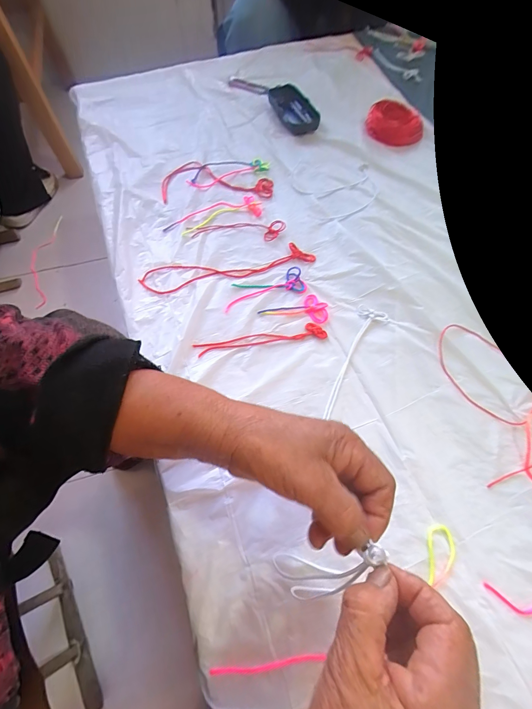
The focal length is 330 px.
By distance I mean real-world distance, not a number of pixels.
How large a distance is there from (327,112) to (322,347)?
459 mm

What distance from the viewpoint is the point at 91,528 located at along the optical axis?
663 millimetres

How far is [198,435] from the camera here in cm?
20.8

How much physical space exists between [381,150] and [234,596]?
2.085 ft

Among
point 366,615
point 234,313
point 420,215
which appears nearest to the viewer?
point 366,615

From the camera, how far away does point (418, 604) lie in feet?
0.561

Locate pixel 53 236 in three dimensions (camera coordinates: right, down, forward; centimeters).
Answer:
(-66.4, -36.9, 102.3)

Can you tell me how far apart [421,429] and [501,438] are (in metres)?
0.078

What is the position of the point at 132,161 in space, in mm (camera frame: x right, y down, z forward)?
(-210, -305, 516)

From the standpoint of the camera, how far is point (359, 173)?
500 mm

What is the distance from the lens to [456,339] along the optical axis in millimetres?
368

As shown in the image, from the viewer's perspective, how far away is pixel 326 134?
54.7 centimetres

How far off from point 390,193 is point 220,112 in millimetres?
351

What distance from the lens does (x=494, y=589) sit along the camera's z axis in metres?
0.273

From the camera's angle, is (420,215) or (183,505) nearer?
(183,505)

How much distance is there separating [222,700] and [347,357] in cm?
30.7

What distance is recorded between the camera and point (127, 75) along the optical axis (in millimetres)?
645

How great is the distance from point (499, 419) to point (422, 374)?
0.085m

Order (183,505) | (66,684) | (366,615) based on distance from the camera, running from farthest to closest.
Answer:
(66,684) → (183,505) → (366,615)

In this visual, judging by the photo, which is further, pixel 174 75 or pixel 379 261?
pixel 174 75

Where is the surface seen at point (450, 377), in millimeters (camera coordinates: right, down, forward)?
(198, 25, 349)

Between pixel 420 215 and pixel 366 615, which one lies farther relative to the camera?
pixel 420 215

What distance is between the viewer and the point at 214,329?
379 millimetres
